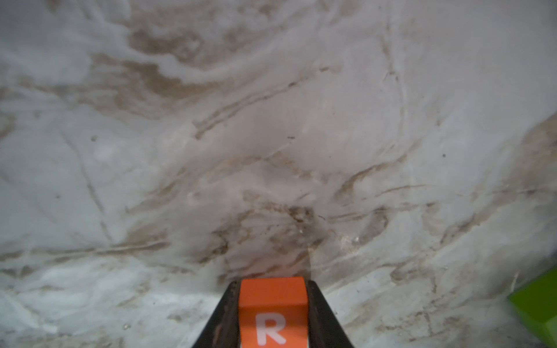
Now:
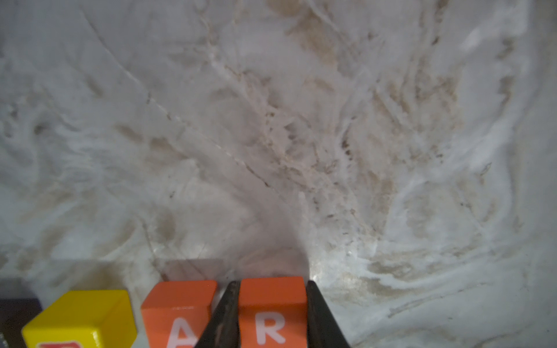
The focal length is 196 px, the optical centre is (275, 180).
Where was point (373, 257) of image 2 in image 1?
[130, 16]
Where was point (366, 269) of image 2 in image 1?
[128, 42]
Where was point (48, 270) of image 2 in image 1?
out of view
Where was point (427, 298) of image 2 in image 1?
[245, 96]
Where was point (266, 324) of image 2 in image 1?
moved
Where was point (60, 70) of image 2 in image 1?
out of view
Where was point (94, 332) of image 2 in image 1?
out of view
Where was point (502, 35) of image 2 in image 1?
out of view
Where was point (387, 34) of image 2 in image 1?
out of view
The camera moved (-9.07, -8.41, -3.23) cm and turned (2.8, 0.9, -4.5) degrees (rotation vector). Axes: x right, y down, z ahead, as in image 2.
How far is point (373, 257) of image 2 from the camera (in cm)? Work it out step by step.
In image 1: (130, 16)
Lens distortion: small, but non-square pixels can throw off triangulation
Depth ≈ 9.6 cm
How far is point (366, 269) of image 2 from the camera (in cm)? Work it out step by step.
In image 1: (128, 42)
Lens distortion: small, but non-square pixels can throw off triangulation
Depth ≈ 9.7 cm
